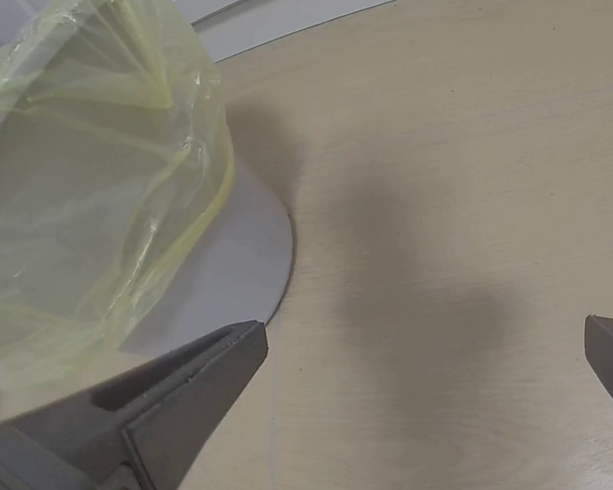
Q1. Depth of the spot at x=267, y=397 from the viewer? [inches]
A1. 11.0 inches

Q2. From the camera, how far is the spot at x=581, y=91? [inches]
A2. 8.6 inches

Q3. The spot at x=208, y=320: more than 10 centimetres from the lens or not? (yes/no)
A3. Yes

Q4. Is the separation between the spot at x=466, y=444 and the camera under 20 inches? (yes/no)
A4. Yes

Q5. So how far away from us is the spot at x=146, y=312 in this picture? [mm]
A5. 191 millimetres

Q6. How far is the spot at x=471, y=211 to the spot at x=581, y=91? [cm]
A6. 15.6 centimetres

